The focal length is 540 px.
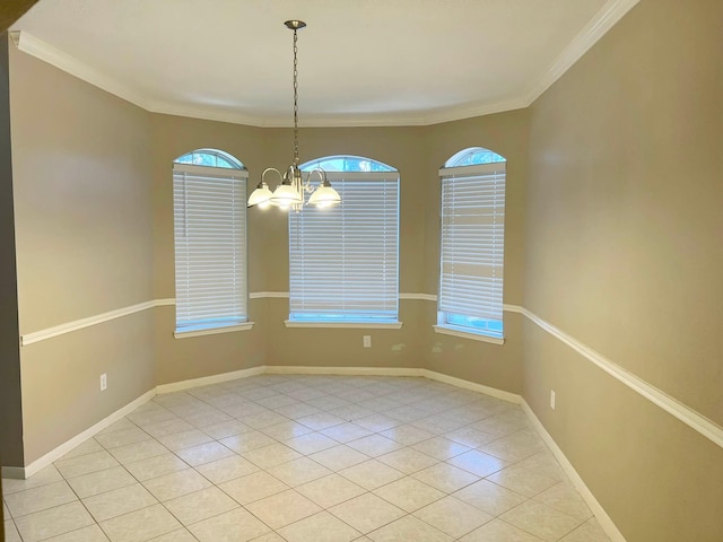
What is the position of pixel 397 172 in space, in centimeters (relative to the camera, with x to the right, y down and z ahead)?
(36, -100, 543)

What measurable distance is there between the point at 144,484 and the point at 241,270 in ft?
8.59

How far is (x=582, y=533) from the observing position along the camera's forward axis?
2672 millimetres

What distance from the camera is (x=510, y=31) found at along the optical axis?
10.0 ft

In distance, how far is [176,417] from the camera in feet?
14.2

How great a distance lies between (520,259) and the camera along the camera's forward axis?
462cm

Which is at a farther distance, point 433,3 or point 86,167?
point 86,167

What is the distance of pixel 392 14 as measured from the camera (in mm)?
2840

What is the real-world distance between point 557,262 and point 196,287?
3.30 metres

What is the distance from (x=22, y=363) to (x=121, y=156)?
5.94 ft

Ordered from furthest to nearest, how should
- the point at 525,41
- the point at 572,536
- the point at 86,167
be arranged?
the point at 86,167, the point at 525,41, the point at 572,536

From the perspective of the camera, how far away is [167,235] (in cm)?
490

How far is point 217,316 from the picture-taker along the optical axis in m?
5.33

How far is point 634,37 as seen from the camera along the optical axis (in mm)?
2398

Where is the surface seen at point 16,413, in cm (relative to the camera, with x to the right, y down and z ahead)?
(-207, 86, 321)

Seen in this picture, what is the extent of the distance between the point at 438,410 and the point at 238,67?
310 centimetres

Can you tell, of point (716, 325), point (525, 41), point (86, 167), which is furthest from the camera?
point (86, 167)

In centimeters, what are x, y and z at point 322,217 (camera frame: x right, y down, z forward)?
(-40, -55, 554)

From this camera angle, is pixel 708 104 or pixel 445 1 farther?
pixel 445 1

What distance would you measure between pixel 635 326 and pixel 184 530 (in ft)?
7.78

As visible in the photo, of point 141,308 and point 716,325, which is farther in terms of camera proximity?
point 141,308

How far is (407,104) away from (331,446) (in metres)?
2.94

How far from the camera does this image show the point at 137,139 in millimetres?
4520
